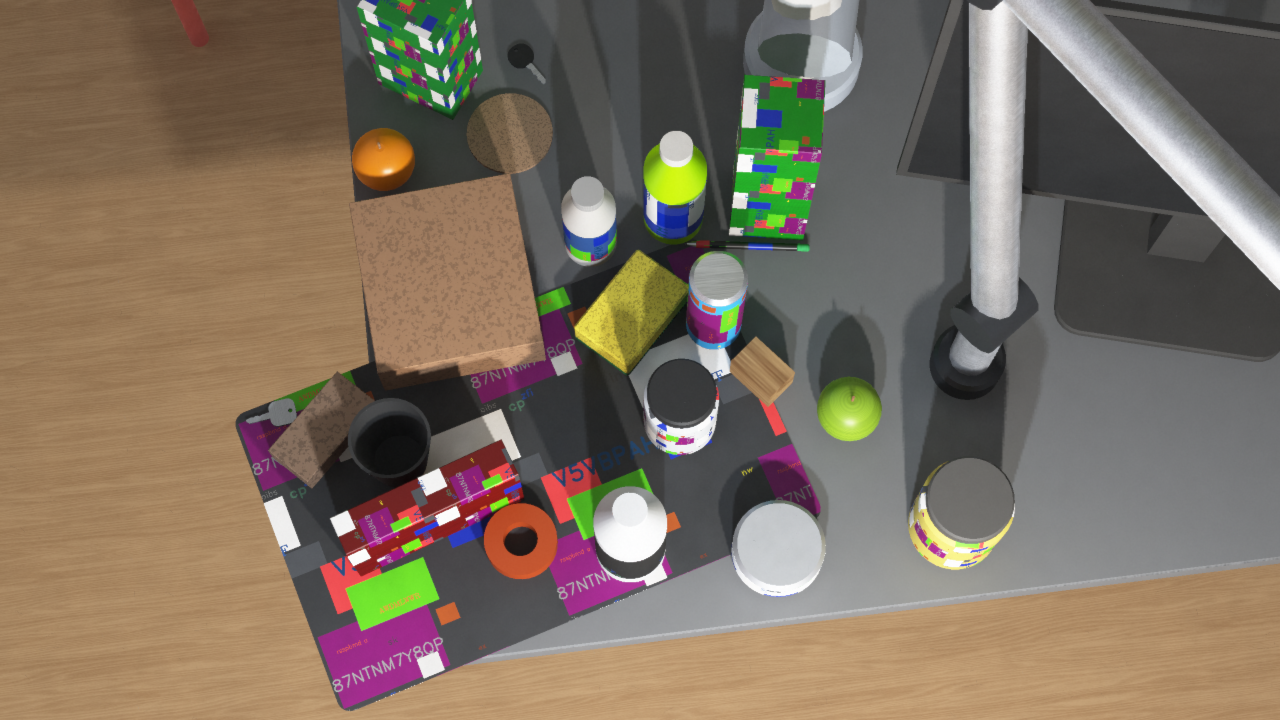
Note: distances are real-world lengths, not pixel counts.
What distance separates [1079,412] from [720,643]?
0.891 m

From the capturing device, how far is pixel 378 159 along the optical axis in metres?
1.888

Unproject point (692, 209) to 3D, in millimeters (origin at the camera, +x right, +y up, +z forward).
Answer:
(49, 141, 1845)

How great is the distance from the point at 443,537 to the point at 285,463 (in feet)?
0.530

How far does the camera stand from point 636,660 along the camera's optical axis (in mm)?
2629

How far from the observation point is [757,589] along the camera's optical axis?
5.902ft

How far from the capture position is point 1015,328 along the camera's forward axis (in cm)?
171.5

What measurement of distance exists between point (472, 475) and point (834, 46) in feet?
1.708

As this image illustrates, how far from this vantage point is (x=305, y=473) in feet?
5.971

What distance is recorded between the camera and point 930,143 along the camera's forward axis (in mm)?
1726

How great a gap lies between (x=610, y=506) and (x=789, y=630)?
98.9cm

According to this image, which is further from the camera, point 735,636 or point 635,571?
point 735,636

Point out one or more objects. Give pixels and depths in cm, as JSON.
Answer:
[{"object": "box", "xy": [776, 156], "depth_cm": 173.4}]

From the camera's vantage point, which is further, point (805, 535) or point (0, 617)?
point (0, 617)

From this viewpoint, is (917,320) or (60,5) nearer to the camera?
(917,320)

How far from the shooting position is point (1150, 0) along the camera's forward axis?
2002 mm

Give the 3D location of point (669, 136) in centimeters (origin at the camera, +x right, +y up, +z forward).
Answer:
(2.7, 20.1, 176.9)

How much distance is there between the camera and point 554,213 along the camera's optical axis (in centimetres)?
193.0
